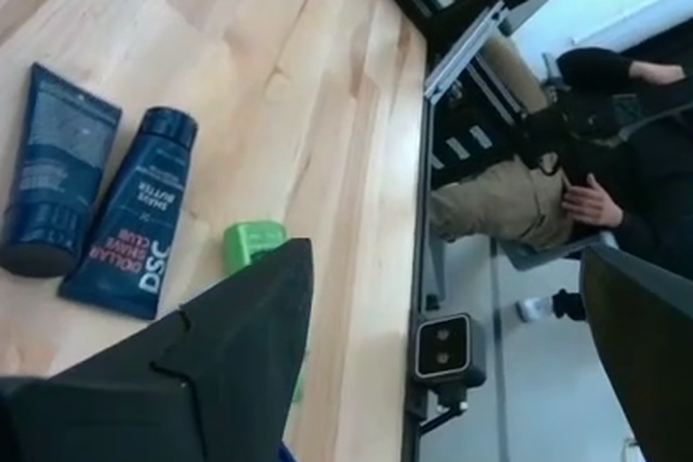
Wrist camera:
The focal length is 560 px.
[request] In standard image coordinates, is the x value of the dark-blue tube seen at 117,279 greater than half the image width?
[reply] No
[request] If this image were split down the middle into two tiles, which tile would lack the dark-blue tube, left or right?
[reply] Right
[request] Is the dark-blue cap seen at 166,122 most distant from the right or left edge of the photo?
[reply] Right
